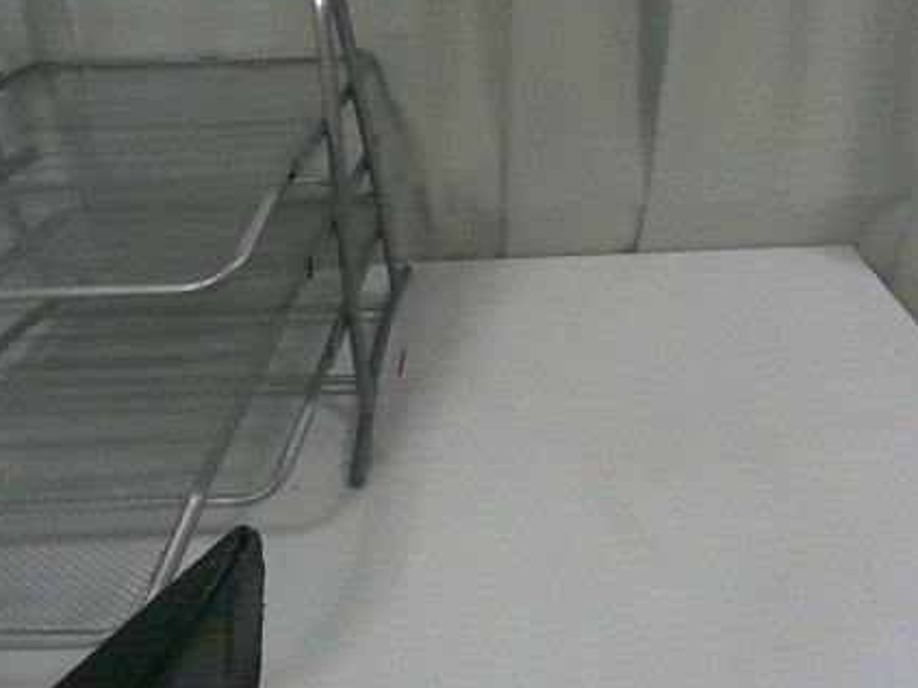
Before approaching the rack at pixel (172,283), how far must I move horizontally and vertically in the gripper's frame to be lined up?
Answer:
To line the gripper up with the rack at pixel (172,283) in its own frame, it should move 16.3 cm to the left and 10.4 cm down.
